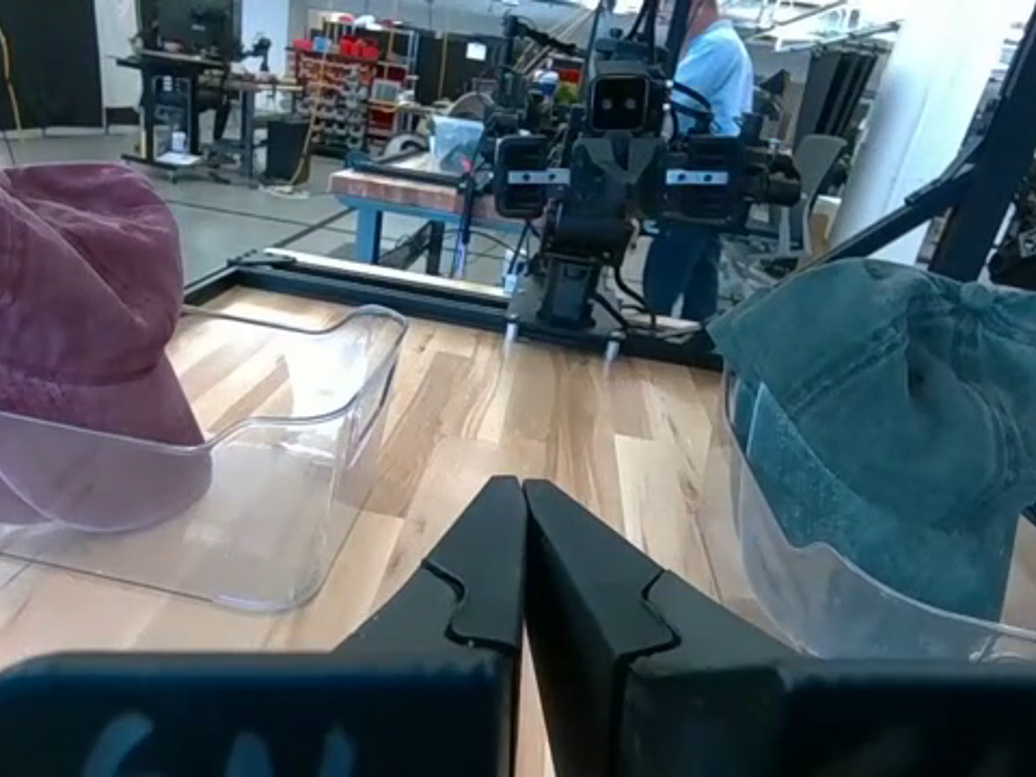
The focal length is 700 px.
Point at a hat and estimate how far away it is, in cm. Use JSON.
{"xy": [955, 387], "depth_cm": 32.6}
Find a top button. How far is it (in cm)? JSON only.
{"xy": [978, 294], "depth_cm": 35.6}
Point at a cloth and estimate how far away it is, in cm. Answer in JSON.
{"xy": [11, 268], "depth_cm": 29.6}
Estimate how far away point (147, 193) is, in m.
0.411
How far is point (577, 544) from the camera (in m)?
0.082
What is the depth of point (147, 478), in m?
0.379
